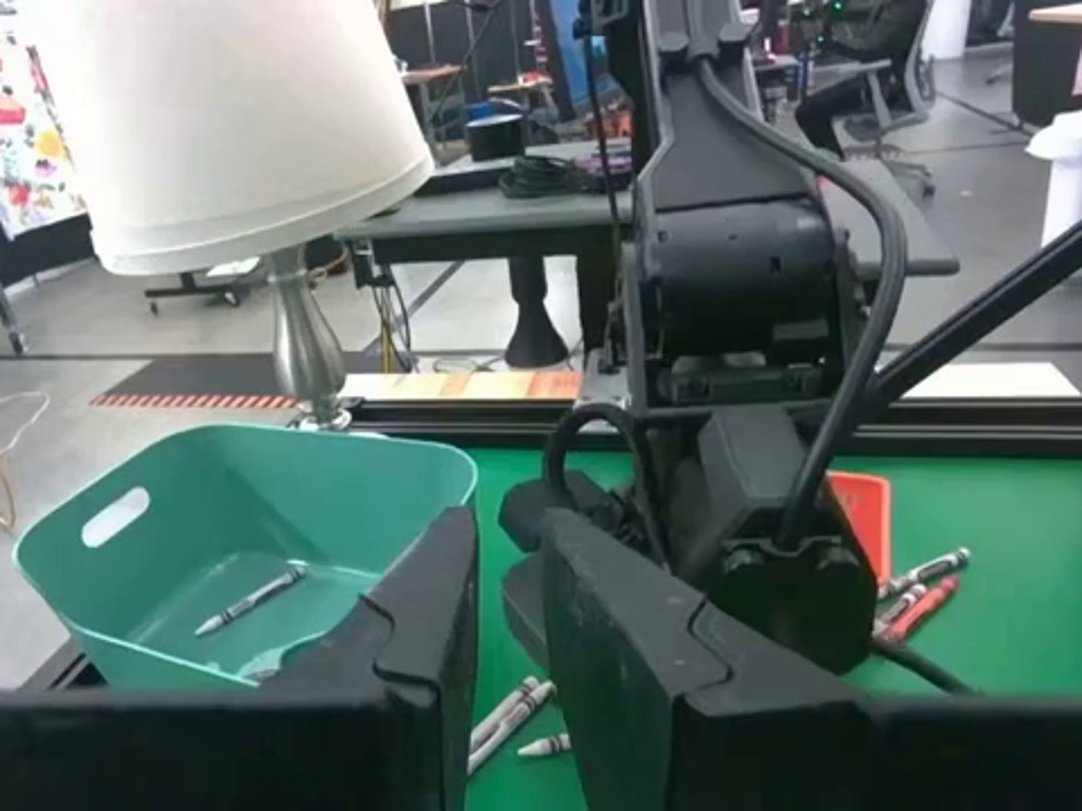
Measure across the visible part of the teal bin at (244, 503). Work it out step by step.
Actual size ≈ 22.6 cm
Opposite edges: (83, 650), (368, 437)
Size in the image = √((368 − 83)² + (650 − 437)²) = 356 px
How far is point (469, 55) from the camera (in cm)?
475.0
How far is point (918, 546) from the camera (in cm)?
50.0
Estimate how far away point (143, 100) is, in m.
0.43
